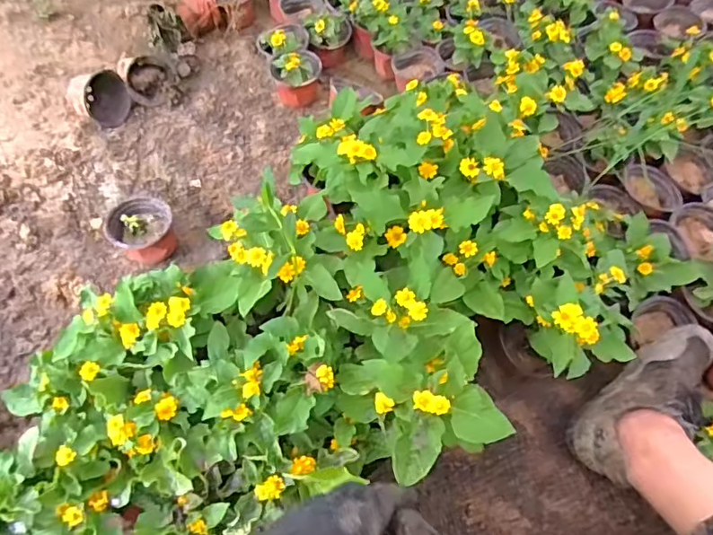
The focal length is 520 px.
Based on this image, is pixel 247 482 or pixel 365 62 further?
pixel 365 62

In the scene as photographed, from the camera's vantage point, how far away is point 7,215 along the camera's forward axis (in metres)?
0.872

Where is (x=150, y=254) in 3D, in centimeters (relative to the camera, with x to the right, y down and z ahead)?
(-32.2, -2.0, 81.7)

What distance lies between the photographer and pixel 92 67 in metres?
1.091

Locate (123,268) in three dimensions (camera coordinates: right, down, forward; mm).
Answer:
(-370, 2, 830)

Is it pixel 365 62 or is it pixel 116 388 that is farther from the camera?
pixel 365 62

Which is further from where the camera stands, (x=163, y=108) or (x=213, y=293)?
(x=163, y=108)

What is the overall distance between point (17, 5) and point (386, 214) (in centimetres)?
114.4

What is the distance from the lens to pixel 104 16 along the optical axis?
1201mm

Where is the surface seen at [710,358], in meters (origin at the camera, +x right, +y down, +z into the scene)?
(0.460, 0.118, 0.678)

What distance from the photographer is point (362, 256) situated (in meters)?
0.645

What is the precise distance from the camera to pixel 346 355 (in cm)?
59.5

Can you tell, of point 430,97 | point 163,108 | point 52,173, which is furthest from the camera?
point 163,108

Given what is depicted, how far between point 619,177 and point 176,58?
0.862 meters

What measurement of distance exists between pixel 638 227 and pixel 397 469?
467 millimetres

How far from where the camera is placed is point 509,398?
710 millimetres

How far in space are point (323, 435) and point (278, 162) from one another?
1.747ft

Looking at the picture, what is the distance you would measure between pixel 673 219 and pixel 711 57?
1.097 ft

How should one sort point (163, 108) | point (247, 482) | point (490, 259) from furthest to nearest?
point (163, 108) > point (490, 259) > point (247, 482)

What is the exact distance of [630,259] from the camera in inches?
26.80

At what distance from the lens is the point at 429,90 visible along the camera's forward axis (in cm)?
82.7

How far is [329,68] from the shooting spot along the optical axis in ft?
3.647

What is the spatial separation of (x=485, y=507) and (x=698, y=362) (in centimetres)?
33.0
